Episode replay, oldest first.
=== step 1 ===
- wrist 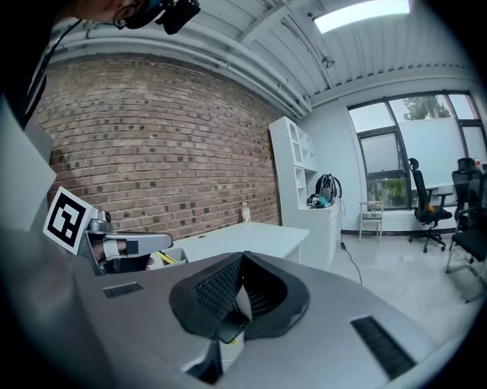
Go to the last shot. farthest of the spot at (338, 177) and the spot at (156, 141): The spot at (338, 177).
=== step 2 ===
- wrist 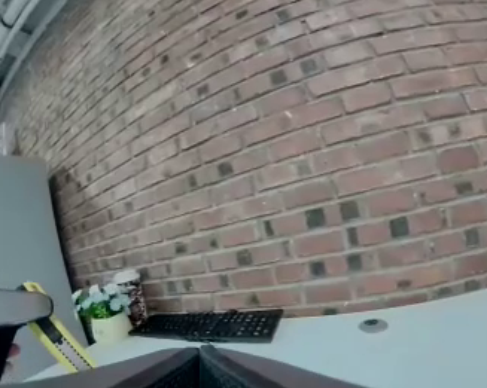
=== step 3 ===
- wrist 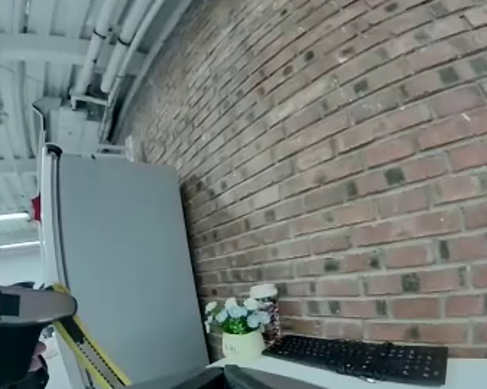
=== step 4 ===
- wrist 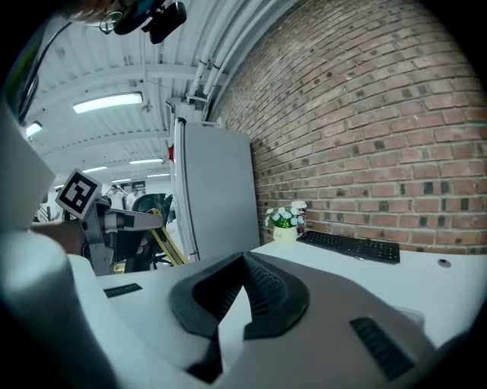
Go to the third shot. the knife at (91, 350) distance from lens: 14.6 cm.
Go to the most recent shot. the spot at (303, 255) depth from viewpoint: 39.9 cm.
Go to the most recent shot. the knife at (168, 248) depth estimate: 18.5 cm.
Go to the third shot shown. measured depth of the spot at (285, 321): 59.4 cm.
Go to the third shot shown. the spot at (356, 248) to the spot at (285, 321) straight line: 32.1 cm.
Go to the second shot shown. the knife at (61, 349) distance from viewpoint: 12.9 cm.
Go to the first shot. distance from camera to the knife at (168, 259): 31.7 cm.
